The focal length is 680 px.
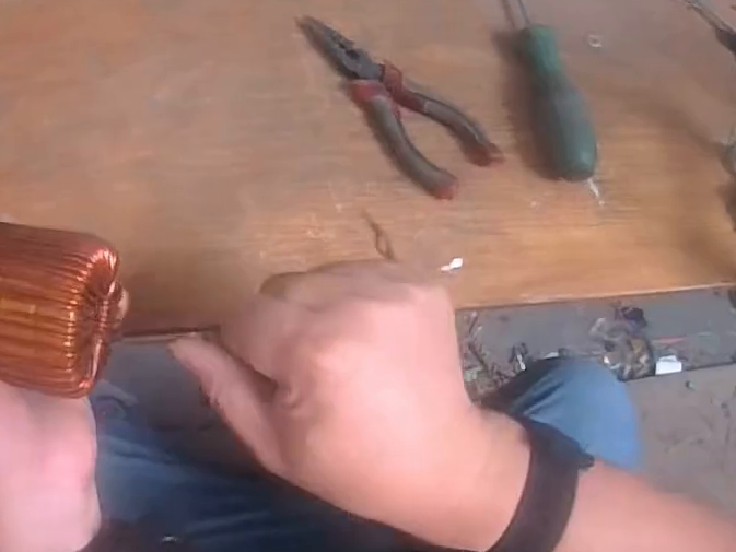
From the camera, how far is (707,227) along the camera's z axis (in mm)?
410

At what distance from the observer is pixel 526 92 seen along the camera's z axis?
423 mm

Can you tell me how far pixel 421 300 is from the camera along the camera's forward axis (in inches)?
9.23

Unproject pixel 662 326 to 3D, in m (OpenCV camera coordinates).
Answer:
(0.527, 0.080, 1.121)

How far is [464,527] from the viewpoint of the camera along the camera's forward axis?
0.232m

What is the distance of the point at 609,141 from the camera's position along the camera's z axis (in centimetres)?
42.1

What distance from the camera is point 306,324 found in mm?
212

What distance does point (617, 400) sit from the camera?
0.612m

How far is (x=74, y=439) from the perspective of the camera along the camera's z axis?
240mm

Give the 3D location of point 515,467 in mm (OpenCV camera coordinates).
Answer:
(56, 71, 242)

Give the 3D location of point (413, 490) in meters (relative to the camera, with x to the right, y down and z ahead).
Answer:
(0.017, 0.073, 0.225)

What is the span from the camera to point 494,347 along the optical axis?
113.3cm

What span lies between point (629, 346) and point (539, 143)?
0.804m
